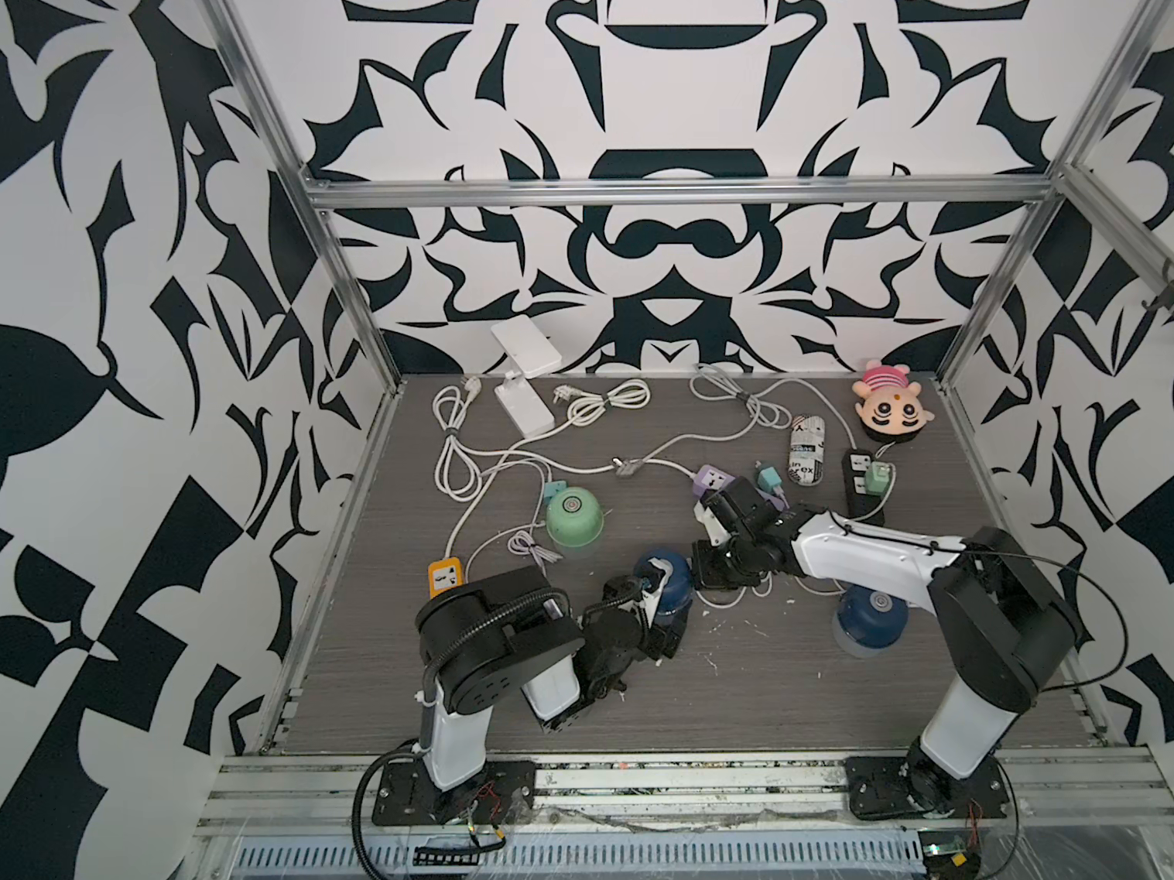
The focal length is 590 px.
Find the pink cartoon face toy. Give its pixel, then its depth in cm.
(889, 407), 106.5 cm
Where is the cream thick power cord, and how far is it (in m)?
(627, 467), 1.049 m
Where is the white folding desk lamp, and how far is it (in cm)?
(530, 355), 91.0 cm
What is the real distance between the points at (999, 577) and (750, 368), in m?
0.785
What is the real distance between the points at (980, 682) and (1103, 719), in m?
0.572
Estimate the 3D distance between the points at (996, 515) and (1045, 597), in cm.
64.6
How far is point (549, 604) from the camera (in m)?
0.580
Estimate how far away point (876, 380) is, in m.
1.136
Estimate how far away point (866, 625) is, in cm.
79.9
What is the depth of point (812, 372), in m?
1.265
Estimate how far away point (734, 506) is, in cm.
73.7
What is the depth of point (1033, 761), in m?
0.792
